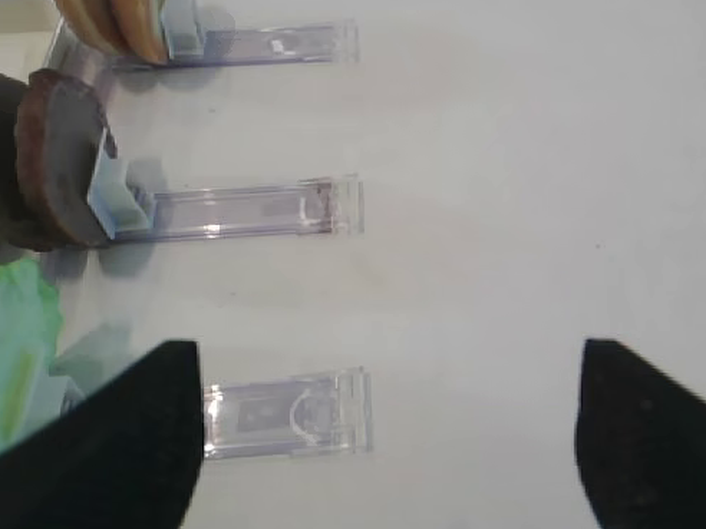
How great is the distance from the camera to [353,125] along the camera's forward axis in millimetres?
443

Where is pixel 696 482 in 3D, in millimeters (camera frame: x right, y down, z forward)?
(39, 25, 79)

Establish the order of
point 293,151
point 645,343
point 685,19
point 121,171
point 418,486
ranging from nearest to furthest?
point 418,486 < point 645,343 < point 121,171 < point 293,151 < point 685,19

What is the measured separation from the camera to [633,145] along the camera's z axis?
1.377 ft

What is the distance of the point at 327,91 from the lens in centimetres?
46.3

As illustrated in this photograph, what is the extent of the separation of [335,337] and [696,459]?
0.927 feet

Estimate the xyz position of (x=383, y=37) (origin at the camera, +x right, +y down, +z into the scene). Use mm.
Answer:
(22, -161, 492)

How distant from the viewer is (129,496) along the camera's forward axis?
0.311 ft

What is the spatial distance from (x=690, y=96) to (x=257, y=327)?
31.2 cm

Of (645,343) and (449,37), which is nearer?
(645,343)

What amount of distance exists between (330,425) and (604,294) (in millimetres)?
157

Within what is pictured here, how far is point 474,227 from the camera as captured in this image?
392 mm

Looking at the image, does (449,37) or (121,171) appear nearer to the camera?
(121,171)

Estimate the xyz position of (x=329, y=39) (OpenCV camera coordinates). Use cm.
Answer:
(-1.7, -16.0, 49.3)

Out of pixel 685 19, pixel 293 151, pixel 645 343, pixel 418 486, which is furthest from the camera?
pixel 685 19

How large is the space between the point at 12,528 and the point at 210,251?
331 mm

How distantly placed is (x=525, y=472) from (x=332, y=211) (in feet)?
0.58

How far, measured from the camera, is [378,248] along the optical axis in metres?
0.39

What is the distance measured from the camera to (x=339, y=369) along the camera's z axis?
1.139ft

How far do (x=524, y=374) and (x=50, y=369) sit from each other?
0.723 ft

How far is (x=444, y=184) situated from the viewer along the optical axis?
0.41 m

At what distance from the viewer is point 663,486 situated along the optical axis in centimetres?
8.9

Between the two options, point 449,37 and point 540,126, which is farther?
point 449,37
